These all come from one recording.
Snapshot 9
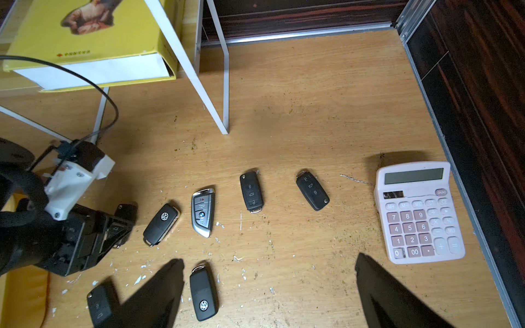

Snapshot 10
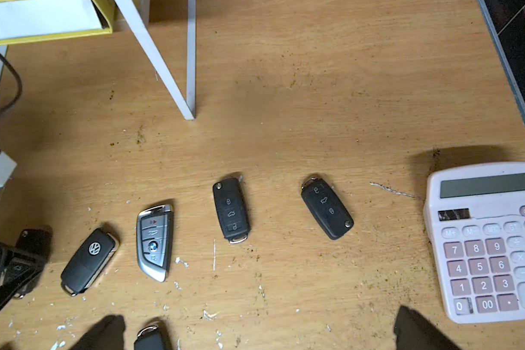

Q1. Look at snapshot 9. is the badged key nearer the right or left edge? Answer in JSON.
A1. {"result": "left"}

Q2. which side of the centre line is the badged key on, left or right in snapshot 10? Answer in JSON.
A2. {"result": "left"}

